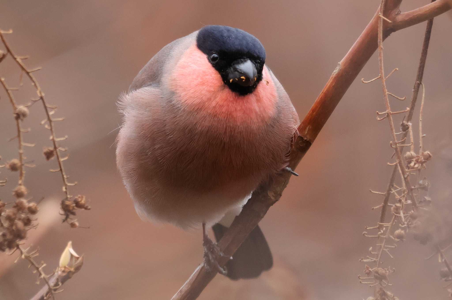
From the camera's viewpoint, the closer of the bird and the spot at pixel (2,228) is the spot at pixel (2,228).
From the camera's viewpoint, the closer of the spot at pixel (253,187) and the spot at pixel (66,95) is the spot at pixel (253,187).
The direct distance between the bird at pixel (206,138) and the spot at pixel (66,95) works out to 14.4 cm.
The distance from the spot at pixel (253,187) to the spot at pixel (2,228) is 10.2 cm.
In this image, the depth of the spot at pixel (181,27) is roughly 35.4 cm.
